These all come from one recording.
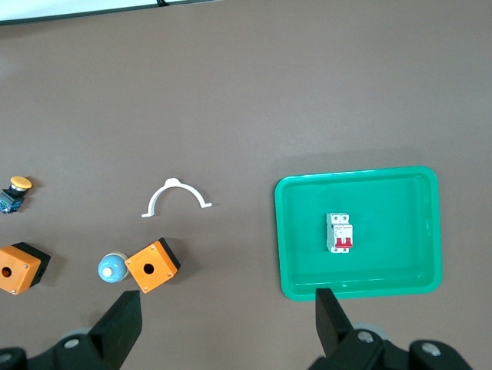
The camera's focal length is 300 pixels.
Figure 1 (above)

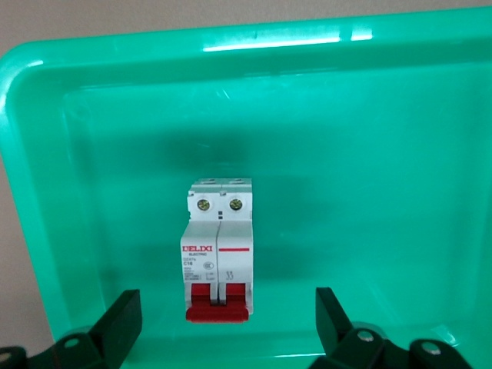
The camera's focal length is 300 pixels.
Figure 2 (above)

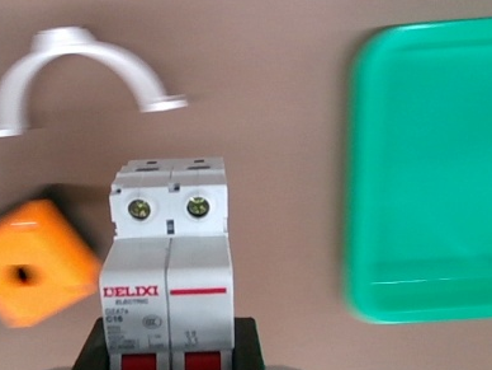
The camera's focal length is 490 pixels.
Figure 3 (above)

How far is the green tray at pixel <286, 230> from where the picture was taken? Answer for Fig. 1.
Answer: Close to 24.7 in.
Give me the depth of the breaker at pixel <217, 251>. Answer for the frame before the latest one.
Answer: I'd estimate 5.8 in.
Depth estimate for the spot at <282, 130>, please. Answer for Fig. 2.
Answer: Around 7.6 in.
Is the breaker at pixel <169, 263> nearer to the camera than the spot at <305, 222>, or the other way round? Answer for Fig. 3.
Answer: The breaker at pixel <169, 263> is in front.
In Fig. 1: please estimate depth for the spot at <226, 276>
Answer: The camera is 25.7 in from the spot at <226, 276>.
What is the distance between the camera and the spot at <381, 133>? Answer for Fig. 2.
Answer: The camera is 7.6 in from the spot at <381, 133>.
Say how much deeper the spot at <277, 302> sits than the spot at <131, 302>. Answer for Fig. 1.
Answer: Approximately 20.3 in.
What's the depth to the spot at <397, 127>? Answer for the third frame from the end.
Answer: The camera is 24.5 in from the spot at <397, 127>.
